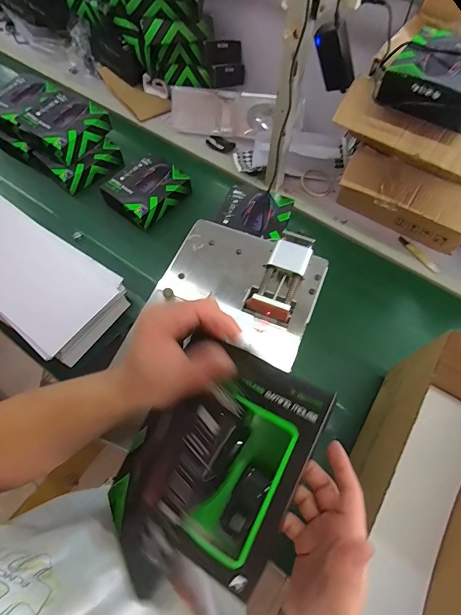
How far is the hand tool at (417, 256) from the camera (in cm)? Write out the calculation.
Edges: (399, 236), (438, 272)
Real size parallel to the image plane ≈ 13.2 cm
Size in pixels = sqrt((438 - 399)^2 + (272 - 236)^2) = 53 px
Focal length ≈ 340 px
Depth = focal length * real size / size in pixels = 340 * 13.2 / 53 = 84.7 cm
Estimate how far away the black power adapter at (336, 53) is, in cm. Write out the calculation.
Edges: (331, 22), (343, 93)
Real size parallel to the image plane ≈ 12.9 cm
Size in pixels = sqrt((343 - 331)^2 + (93 - 22)^2) = 72 px
Depth = focal length * real size / size in pixels = 340 * 12.9 / 72 = 60.9 cm
